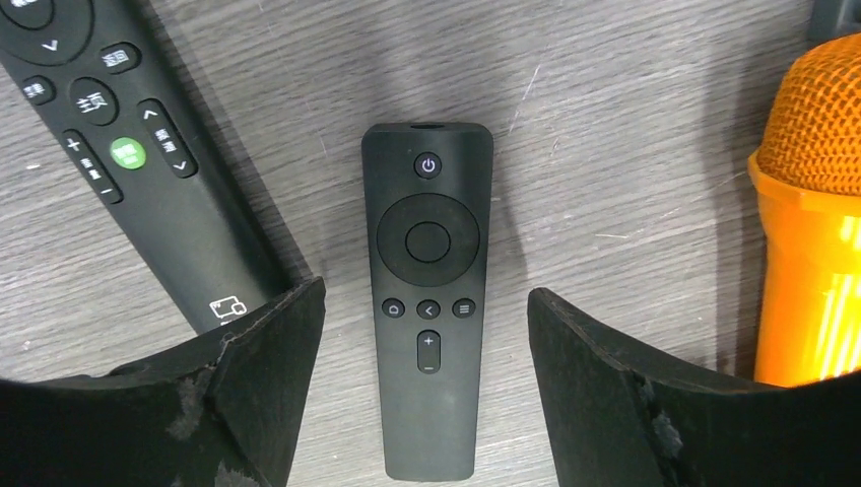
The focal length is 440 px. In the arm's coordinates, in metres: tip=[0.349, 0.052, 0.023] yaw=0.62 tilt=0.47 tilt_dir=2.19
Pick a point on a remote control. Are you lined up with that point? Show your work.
Remote control: at (425, 159)
Spot straight below the gripper: (423, 294)
Error right in the image: about 0.001 m
Error up in the image: about 0.046 m
Image right, in the arm's axes = (cos(yaw), sin(yaw)) = (cos(0.62), sin(0.62)) = (0.814, 0.581)
Image up, in the arm's axes = (-sin(yaw), cos(yaw)) = (-0.581, 0.814)
Move = error right * image right + error up * image up = 0.001 * (0.814, 0.581) + 0.046 * (-0.581, 0.814) = (-0.026, 0.038) m
Goal = tip + move = (0.349, 0.052) + (-0.026, 0.038) = (0.323, 0.090) m
Length of the move = sqrt((-0.026)^2 + 0.038^2) = 0.046 m
Lined up (within 0.02 m)? 0.046 >= 0.02, so no
